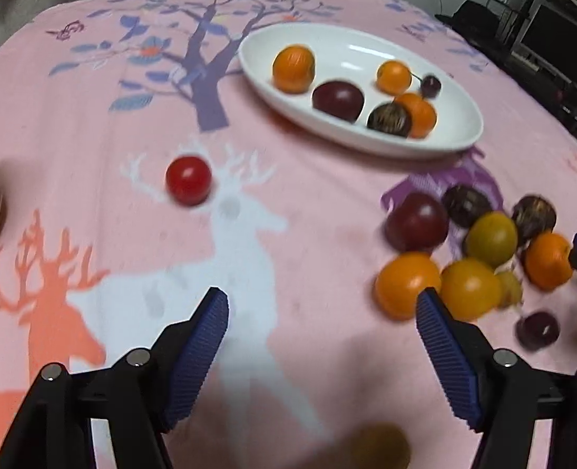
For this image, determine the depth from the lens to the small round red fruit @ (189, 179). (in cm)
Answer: ~18.4cm.
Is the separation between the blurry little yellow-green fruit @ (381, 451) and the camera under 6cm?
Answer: Nope.
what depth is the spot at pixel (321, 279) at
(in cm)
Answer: ~18.0cm.
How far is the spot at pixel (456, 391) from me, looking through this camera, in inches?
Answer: ~2.8in.
